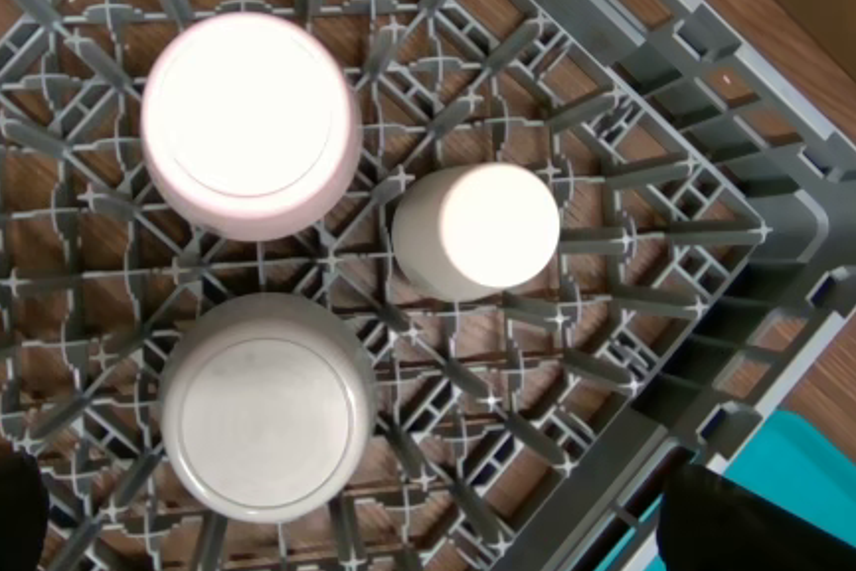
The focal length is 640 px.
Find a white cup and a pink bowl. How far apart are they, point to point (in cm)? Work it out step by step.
White cup: pixel (479, 214), depth: about 29.0 cm
Pink bowl: pixel (250, 103), depth: about 29.9 cm
Gap in the image plane: about 11.7 cm
Depth gap = 29.9 - 29.0 = 0.9 cm
Total distance = sqrt(gap in the image plane^2 + depth gap^2) = sqrt(11.7^2 + 0.9^2) = 11.7 cm
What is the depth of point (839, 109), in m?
0.43
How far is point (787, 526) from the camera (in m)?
0.07
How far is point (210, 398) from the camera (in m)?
0.30
